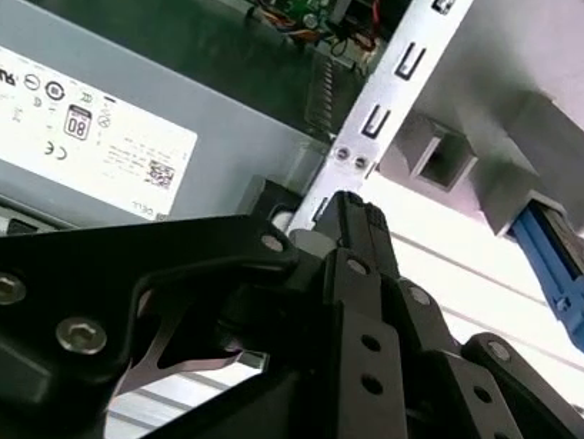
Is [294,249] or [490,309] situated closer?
[294,249]

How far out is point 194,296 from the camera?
103 millimetres

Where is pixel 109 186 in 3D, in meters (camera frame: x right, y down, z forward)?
(-0.071, -0.012, 0.224)

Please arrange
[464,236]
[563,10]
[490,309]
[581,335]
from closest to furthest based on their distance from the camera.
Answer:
[581,335] < [563,10] < [464,236] < [490,309]

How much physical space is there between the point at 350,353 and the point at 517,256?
1.170ft

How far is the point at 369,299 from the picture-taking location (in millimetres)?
110

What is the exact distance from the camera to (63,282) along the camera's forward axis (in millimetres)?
82

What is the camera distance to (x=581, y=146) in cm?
27.7

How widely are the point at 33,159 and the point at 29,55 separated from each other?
3.9 cm

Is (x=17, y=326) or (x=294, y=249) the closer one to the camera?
(x=17, y=326)

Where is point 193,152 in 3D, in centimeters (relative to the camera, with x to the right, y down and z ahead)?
(-3.7, -2.5, 21.5)

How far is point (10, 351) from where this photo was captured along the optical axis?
6.9 cm

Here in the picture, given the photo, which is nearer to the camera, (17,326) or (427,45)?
(17,326)

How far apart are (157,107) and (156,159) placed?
0.065 ft

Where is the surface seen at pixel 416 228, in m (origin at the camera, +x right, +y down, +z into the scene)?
(0.089, 0.006, 0.402)

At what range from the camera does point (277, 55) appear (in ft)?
0.958

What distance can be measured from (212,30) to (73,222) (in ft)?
0.363

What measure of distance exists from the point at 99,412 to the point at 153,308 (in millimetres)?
23

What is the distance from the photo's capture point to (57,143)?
21.7 cm

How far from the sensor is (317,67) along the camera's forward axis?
301mm

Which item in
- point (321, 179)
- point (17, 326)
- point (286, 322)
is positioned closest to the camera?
point (17, 326)

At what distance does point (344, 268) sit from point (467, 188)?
0.936 feet

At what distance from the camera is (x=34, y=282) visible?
0.080 meters
